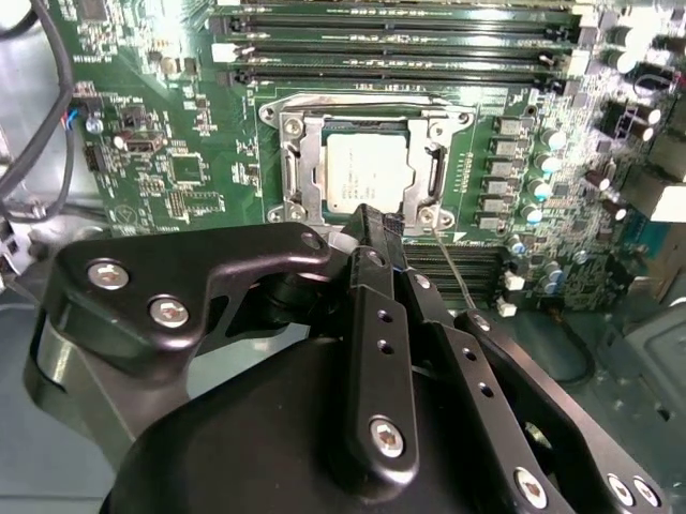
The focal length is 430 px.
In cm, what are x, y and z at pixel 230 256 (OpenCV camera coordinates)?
(-2.4, 0.0, 9.2)

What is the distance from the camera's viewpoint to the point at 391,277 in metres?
0.117

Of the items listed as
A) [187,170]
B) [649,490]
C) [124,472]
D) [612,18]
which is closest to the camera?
[124,472]

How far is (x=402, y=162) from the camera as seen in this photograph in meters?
0.209

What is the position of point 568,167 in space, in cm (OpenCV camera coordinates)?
(11.7, -4.5, 21.7)

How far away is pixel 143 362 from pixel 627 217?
0.830 feet

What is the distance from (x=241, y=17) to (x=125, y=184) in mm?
109

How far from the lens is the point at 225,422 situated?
62 millimetres

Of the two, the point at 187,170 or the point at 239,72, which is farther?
the point at 187,170

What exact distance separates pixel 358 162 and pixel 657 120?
0.138 metres

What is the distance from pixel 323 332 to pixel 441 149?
136 mm

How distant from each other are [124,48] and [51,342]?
0.169 meters

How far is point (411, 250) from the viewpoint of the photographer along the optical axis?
0.801 ft

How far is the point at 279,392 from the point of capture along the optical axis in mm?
72

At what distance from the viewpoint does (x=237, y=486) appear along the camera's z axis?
0.055 meters

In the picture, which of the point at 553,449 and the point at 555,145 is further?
the point at 555,145

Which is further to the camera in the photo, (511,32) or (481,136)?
(481,136)

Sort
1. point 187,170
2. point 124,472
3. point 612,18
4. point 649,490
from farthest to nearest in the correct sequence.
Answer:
point 187,170, point 612,18, point 649,490, point 124,472

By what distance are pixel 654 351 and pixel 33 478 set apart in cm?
28.0

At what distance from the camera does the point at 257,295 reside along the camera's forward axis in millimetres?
106

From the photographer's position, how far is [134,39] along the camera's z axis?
188 millimetres

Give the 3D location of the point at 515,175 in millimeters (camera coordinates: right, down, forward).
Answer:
(90, -41, 219)

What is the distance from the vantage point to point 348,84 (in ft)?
0.641
